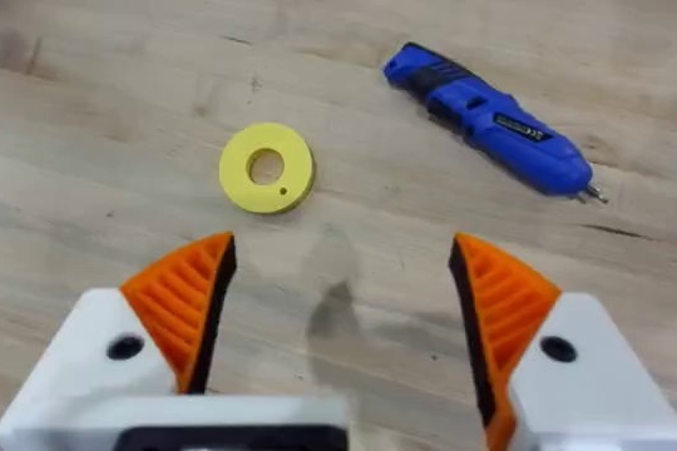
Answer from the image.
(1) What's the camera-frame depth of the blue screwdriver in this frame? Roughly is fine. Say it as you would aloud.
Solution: Forty centimetres.
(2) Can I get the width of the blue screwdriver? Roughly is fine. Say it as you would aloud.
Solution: Five centimetres.
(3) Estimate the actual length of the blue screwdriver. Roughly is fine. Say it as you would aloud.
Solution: Twenty-two centimetres.
